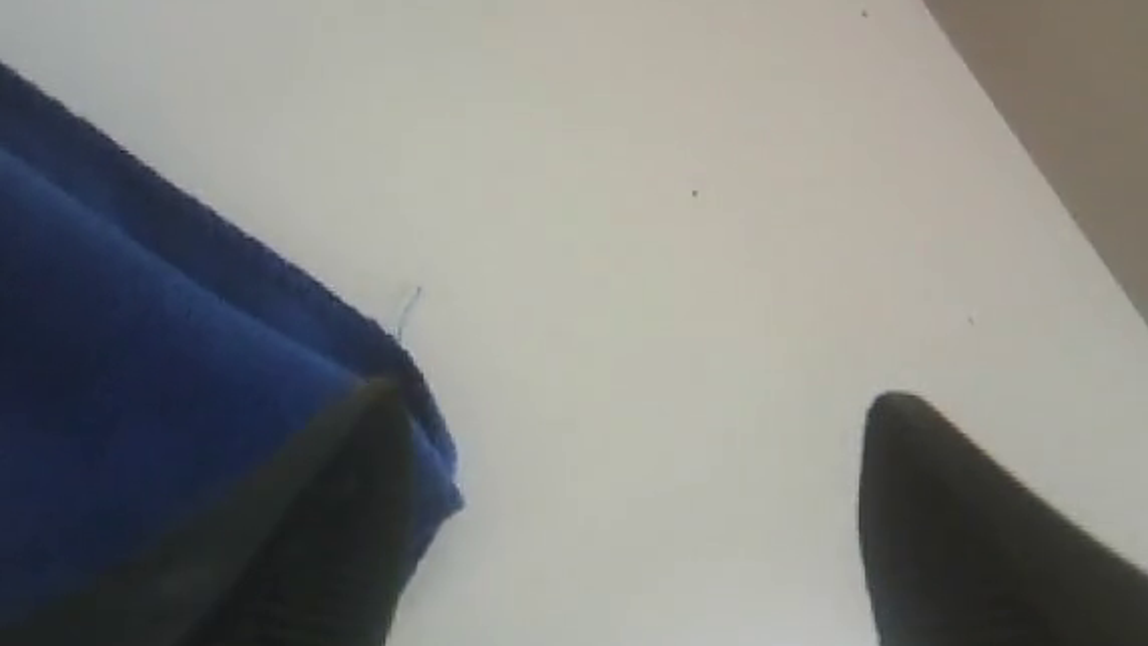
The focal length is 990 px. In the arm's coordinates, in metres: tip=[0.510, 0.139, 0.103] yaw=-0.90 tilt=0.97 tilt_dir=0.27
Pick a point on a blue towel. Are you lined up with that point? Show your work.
Blue towel: at (171, 352)
Where the gripper would land, going straight down: (377, 564)
Offset right in the image ≈ -0.046 m
Offset up in the image ≈ 0.031 m
Image right, in the arm's axes = (cos(yaw), sin(yaw)) = (cos(-0.90), sin(-0.90)) = (0.622, -0.783)
Image up, in the arm's axes = (-sin(yaw), cos(yaw)) = (0.783, 0.622)
Move = offset right × image right + offset up × image up = -0.046 × (0.622, -0.783) + 0.031 × (0.783, 0.622) = (-0.004, 0.055) m
Target = tip + move = (0.510, 0.139) + (-0.004, 0.055) = (0.506, 0.194) m
Length of the move = √((-0.004)² + 0.055²) = 0.055 m
Lined up (within 0.02 m)? 0.055 ≥ 0.02, so no
